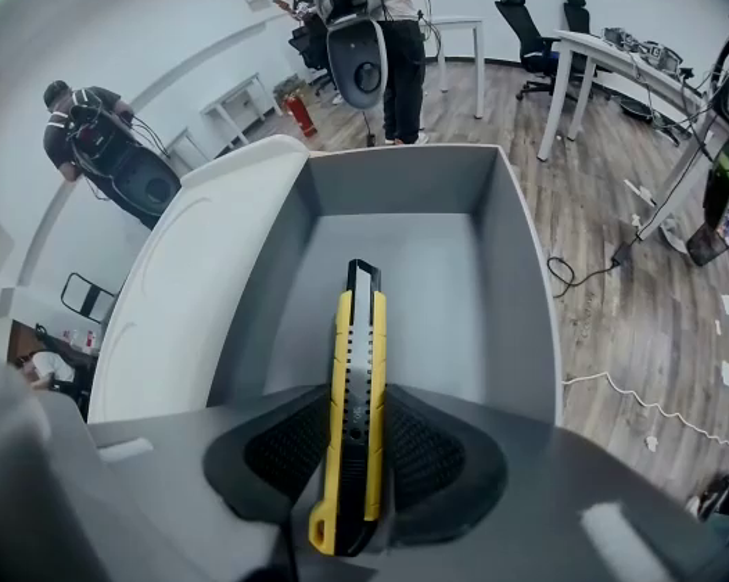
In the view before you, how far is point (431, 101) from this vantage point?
1.357 m

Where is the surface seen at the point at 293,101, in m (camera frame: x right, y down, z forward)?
(-0.604, -1.600, 1.340)

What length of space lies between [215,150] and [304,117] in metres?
1.637

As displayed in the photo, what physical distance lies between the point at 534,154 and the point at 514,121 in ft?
1.407

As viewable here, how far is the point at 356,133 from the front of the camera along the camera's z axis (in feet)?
4.732

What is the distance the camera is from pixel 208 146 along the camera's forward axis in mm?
2004

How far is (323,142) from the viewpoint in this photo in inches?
60.12

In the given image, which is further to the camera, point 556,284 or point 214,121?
point 214,121

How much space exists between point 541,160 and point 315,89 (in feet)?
10.538

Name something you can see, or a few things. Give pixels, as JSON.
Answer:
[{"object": "grey box", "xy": [503, 269]}]

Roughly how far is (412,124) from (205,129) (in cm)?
270.1

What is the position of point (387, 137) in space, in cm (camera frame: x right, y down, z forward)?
(15.3, -100.6, 118.2)

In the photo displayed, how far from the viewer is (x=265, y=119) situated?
2310 mm

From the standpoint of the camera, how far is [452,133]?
1129 millimetres

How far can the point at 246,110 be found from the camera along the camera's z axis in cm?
210.5

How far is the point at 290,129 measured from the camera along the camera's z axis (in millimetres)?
1863
